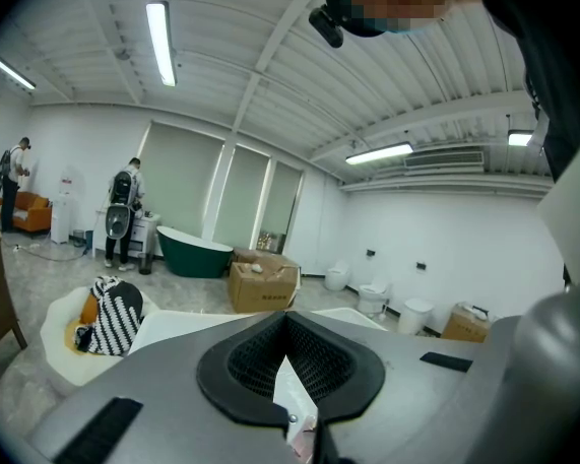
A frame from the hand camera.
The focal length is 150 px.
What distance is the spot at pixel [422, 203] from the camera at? 2.39 metres.
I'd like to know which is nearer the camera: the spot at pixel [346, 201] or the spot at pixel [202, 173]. The spot at pixel [202, 173].
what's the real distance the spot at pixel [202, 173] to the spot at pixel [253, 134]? 1.17 metres.
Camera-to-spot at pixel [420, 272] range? 2.23 metres.
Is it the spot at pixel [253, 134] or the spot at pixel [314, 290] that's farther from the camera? The spot at pixel [314, 290].
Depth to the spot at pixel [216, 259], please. 2.21 metres.
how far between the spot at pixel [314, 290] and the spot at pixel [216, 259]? 1.93 metres.
